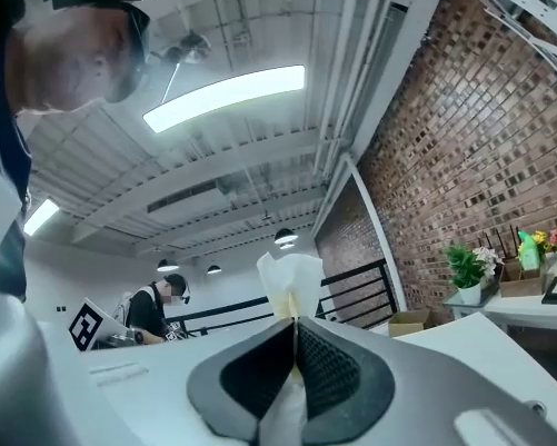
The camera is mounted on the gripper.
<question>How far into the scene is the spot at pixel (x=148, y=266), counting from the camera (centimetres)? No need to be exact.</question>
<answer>roughly 451 cm</answer>
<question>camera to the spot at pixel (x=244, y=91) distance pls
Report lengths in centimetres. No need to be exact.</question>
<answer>roughly 101 cm</answer>
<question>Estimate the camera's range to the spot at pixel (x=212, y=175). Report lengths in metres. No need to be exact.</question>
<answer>roughly 2.10 m</answer>
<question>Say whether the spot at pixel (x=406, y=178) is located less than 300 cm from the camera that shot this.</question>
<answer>yes</answer>
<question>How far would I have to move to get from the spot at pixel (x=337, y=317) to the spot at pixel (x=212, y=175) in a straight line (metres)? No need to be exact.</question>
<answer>roughly 6.31 m</answer>
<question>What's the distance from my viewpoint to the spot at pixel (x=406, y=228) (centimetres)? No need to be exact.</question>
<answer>roughly 149 cm</answer>
